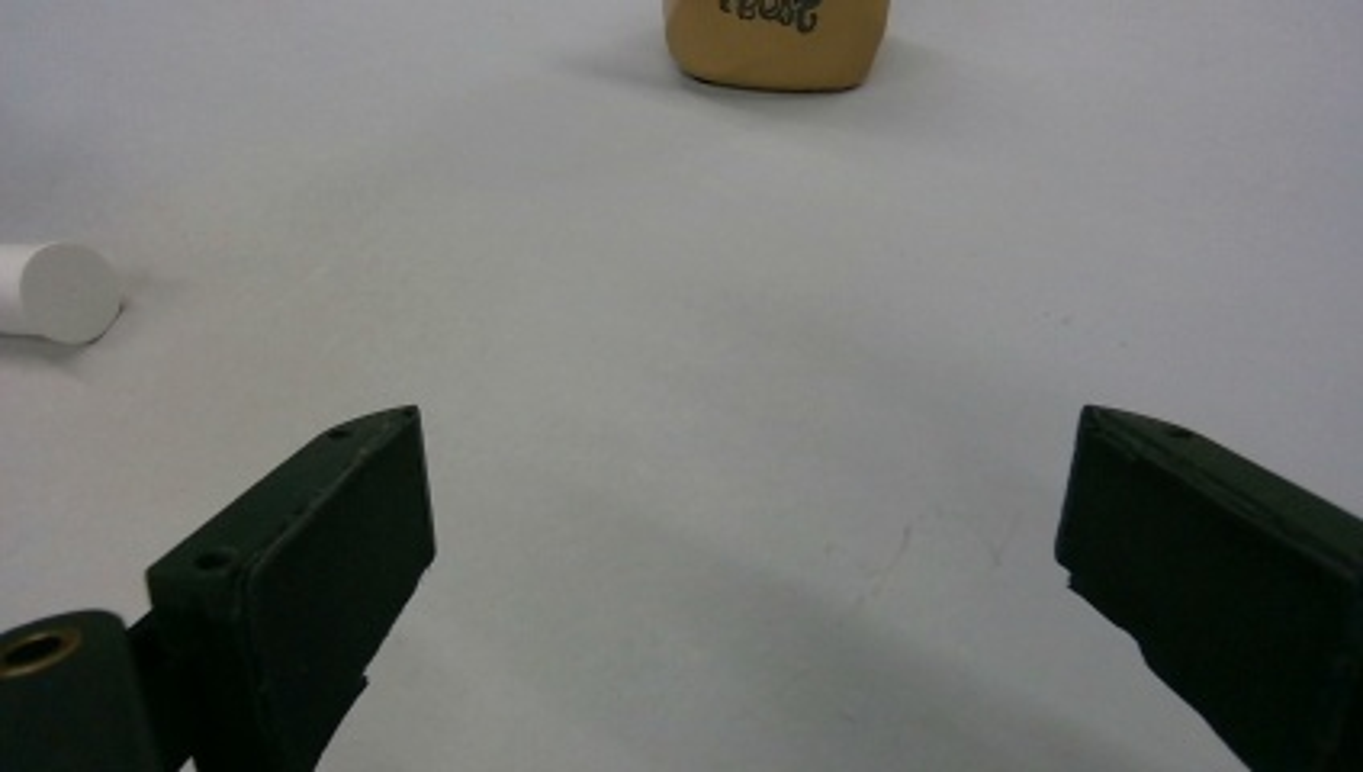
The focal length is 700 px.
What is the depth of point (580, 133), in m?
0.242
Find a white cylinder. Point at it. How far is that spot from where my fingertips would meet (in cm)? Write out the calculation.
Where the fingertips would meet: at (735, 426), depth ≈ 11.2 cm
White cylinder: at (59, 281), depth ≈ 18.1 cm
Forward = object depth - fingertip depth = 18.1 - 11.2 = 6.9 cm
Right of the fingertips ≈ -17.1 cm
Down from the fingertips ≈ -3.4 cm
Distance = √(forward² + right² + down²) = √(6.9² + (-17.1)² + (-3.4)²) = 18.8 cm
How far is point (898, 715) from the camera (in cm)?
12.6
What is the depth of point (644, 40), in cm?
28.0
